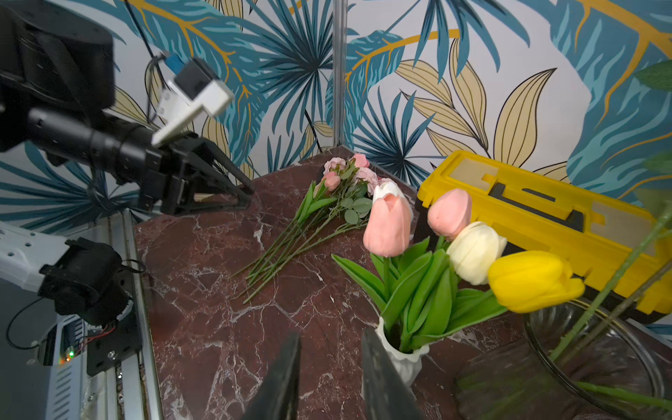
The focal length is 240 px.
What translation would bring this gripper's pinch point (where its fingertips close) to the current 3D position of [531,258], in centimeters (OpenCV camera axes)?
(12.8, -2.0, 5.5)

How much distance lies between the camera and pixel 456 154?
0.521 meters

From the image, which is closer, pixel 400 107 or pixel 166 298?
pixel 166 298

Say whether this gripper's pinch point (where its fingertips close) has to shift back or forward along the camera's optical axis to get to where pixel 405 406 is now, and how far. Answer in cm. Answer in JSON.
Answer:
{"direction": "back", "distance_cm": 3.5}

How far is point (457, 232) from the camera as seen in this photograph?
195 millimetres

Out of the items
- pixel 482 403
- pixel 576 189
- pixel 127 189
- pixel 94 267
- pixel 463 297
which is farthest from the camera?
pixel 127 189

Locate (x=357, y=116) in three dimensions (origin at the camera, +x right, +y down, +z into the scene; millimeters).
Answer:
(99, -309, 864)

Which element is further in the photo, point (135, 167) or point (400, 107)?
point (400, 107)

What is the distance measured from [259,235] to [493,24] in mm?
663

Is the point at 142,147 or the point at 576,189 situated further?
the point at 576,189

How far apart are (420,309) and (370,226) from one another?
0.091 m

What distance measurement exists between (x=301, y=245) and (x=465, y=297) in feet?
1.358

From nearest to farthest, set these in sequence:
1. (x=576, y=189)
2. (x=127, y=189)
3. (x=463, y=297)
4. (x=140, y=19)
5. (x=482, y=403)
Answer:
(x=463, y=297)
(x=482, y=403)
(x=576, y=189)
(x=140, y=19)
(x=127, y=189)

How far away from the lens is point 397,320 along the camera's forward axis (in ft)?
0.784

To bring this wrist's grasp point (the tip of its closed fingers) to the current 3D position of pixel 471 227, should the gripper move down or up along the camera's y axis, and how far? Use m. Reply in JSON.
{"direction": "up", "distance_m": 0.035}

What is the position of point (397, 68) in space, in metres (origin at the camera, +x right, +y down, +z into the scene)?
(0.191, -0.365, 0.669)

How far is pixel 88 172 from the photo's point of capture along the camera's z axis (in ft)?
1.875

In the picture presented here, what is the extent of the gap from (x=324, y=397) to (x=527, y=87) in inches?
25.18

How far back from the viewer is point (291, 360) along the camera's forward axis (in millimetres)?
76

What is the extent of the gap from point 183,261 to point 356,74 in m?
0.726

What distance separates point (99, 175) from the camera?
0.587 m

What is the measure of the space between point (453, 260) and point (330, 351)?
30.3 centimetres

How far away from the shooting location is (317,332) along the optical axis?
16.70 inches

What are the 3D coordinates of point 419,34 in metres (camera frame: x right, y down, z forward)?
(0.222, -0.403, 0.591)

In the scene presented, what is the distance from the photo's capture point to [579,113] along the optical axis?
424 mm

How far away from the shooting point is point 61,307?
0.358m

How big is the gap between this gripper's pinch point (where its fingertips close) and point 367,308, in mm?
392
